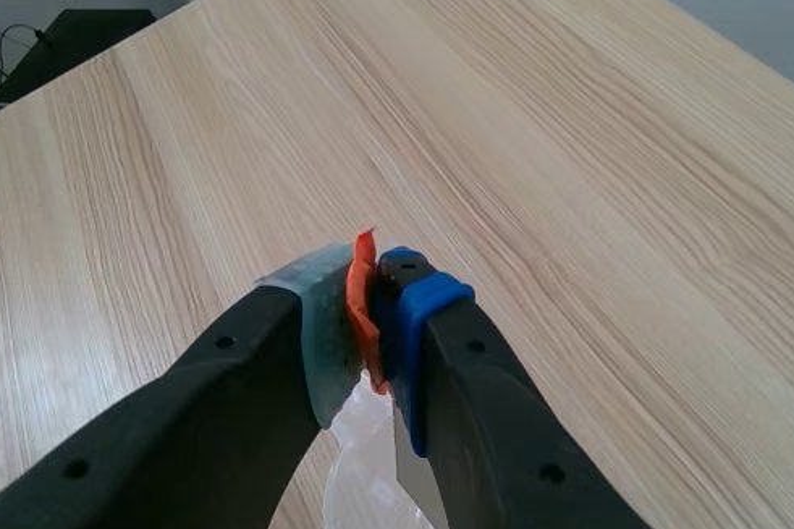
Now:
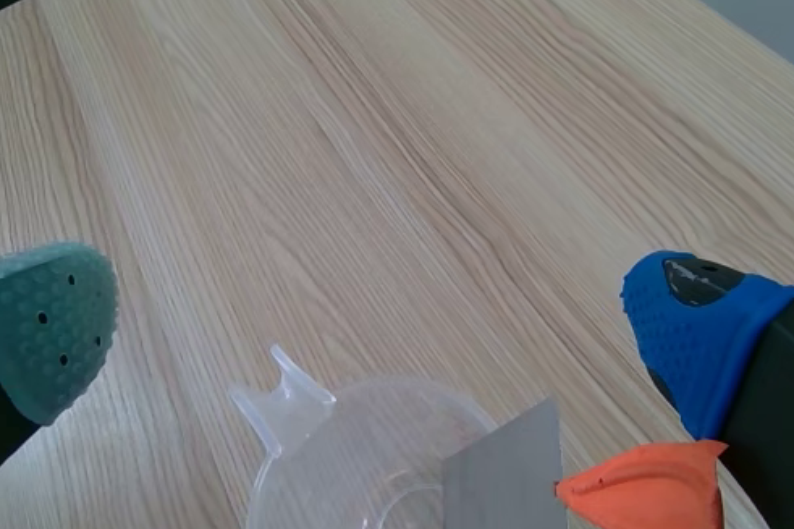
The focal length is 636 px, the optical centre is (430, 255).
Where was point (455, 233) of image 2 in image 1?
[496, 256]
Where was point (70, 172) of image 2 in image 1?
[151, 206]
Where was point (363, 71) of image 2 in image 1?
[409, 110]
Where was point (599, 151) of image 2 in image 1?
[626, 178]
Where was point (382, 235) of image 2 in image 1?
[430, 258]
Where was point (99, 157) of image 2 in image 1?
[176, 193]
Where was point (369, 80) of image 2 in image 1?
[415, 117]
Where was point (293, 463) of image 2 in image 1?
[361, 456]
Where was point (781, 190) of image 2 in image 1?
out of view
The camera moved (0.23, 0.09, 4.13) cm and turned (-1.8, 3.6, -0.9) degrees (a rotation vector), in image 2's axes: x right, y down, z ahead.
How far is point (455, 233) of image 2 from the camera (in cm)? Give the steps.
Match in image 1: (496, 256)
Lens distortion: small
Corrected for the turn = (496, 256) rotated by (1.8, -3.6, 0.9) degrees = (456, 237)
Parallax in y = 237 - 233 = 4 px, too small to triangulate
Depth ~ 36.7 cm
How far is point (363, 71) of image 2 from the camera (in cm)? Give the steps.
Match in image 1: (409, 110)
Lens distortion: small
Corrected for the turn = (409, 110) rotated by (1.8, -3.6, 0.9) degrees = (371, 88)
Parallax in y = 88 - 71 = 17 px
Pixels from centre = 88 - 255 = -167 px
Depth = (focal length * move down - pixels from centre * move ahead) / parallax = (636 * 0.09 - (-167) * 4.13) / 17 = (57.24 - (-689.71)) / 17 = 746.95 / 17 = 43.9 cm
